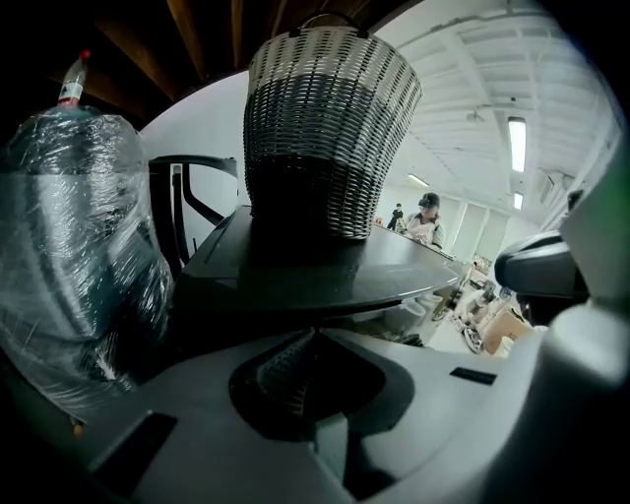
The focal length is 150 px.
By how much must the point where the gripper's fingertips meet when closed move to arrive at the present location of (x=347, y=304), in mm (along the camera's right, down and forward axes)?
(23, -8, 16)

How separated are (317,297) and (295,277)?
39 mm

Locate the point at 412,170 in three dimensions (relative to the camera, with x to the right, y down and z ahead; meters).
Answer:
(3.217, -2.669, 3.884)

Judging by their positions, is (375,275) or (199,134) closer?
(375,275)

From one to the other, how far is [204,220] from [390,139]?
963mm

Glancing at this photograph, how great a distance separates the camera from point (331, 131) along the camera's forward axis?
202 mm

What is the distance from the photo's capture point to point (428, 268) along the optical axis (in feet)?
0.727

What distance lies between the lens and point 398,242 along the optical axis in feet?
1.208

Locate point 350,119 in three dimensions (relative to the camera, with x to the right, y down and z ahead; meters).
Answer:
(0.063, -0.225, 0.194)

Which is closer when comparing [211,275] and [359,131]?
[211,275]

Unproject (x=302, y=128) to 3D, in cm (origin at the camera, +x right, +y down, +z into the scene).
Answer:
(-1.7, -20.4, 20.0)

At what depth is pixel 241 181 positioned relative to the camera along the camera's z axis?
1035 millimetres

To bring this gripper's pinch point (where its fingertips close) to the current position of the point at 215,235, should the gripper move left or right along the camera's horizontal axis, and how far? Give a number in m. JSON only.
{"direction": "left", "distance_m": 0.158}

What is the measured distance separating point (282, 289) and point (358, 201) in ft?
0.744

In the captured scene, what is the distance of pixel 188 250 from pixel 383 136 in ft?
3.484

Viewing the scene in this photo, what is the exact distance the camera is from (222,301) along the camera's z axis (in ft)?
0.299

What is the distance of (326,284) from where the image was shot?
0.473ft

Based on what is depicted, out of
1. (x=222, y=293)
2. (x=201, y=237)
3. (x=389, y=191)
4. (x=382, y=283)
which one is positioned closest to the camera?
(x=222, y=293)

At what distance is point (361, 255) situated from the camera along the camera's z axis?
0.222 meters

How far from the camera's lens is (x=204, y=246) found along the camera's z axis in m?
0.161

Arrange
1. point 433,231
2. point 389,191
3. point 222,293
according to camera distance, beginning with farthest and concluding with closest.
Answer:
1. point 389,191
2. point 433,231
3. point 222,293

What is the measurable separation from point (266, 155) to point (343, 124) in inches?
5.64

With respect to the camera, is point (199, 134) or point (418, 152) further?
point (418, 152)

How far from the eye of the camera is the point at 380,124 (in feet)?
0.706

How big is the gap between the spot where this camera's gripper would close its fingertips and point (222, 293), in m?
0.087

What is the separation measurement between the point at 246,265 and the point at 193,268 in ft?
0.186
